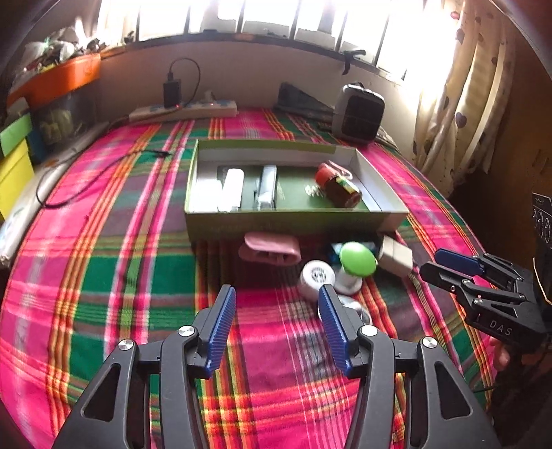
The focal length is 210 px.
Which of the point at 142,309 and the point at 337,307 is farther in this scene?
the point at 142,309

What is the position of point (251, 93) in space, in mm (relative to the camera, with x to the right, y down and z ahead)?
(-65, -380, 481)

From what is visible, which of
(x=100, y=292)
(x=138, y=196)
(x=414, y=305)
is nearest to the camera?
(x=100, y=292)

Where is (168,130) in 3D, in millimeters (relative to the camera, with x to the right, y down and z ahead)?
(-209, -204, 344)

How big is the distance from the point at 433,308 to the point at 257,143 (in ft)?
0.969

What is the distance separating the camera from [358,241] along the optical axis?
0.209m

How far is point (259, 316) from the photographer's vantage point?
14.7cm

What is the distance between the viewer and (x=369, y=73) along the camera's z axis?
0.468 metres

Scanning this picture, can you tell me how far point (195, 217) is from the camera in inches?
6.20

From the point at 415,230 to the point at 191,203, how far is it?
28.5cm

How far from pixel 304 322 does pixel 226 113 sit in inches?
17.66

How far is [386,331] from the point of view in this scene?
0.149m

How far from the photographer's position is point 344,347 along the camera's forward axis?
0.070m

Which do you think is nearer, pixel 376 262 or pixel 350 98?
pixel 376 262

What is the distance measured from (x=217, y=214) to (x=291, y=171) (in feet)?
0.513

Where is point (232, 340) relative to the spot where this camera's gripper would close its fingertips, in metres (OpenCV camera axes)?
(-0.029, 0.037, 0.001)

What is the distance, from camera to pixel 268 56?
0.410 metres

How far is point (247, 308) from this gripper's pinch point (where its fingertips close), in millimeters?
34

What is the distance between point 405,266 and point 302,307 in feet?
0.372

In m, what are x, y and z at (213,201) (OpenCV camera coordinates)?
(-0.066, -0.035, 0.218)

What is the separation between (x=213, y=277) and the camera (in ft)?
0.531

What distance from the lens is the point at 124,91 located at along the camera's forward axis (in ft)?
1.193

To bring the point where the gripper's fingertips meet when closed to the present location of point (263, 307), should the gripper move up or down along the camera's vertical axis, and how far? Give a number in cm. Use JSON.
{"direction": "down", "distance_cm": 1.9}

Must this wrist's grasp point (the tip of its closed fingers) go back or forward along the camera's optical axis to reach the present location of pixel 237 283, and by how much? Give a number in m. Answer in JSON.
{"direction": "forward", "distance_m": 0.032}

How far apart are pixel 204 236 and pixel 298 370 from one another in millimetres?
130

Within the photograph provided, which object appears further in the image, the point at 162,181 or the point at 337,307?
the point at 162,181

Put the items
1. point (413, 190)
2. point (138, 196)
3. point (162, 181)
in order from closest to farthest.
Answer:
point (138, 196)
point (162, 181)
point (413, 190)
